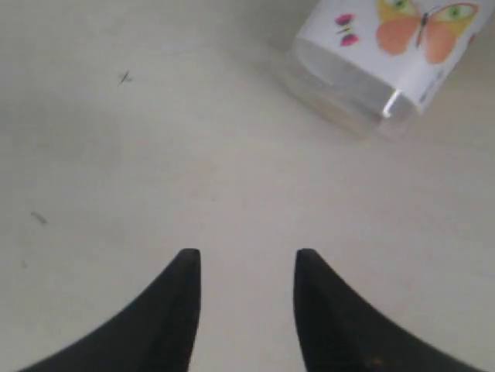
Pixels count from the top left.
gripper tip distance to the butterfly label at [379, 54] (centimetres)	9.3
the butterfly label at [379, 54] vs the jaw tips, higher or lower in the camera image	higher
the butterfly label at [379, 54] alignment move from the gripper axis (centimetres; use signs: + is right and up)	(4.8, 6.4)
